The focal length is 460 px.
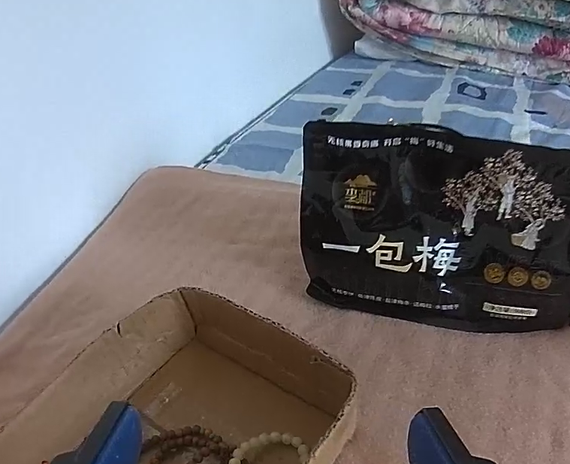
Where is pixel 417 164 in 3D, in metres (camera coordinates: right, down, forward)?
(0.100, -0.053, 0.339)

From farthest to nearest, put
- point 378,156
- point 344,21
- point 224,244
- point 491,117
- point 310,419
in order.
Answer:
point 344,21, point 491,117, point 224,244, point 378,156, point 310,419

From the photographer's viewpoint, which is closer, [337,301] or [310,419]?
[310,419]

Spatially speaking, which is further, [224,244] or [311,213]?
[224,244]

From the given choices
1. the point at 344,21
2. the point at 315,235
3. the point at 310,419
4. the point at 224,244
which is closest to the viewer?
the point at 310,419

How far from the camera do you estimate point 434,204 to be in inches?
13.62

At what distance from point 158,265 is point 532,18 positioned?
89.0cm

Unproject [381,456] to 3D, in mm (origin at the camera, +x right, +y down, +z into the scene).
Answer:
(66, 148, 278)

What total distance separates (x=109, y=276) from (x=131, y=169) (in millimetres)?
178

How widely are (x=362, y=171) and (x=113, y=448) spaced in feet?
0.97

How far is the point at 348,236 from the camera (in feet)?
1.19

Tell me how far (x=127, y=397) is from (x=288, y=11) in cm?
79.3

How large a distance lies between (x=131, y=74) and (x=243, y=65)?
262mm

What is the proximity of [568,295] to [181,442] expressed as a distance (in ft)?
1.04

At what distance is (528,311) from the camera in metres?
0.34

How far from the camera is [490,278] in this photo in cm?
33.7

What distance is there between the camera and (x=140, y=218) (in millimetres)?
538

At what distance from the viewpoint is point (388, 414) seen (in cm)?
30.5

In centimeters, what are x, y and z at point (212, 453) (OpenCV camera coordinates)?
(-4.9, 15.0, 28.7)

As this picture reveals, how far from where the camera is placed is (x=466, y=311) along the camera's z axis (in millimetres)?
357

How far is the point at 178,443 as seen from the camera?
291 mm

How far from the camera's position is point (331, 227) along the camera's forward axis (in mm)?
366

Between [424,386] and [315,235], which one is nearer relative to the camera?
[424,386]
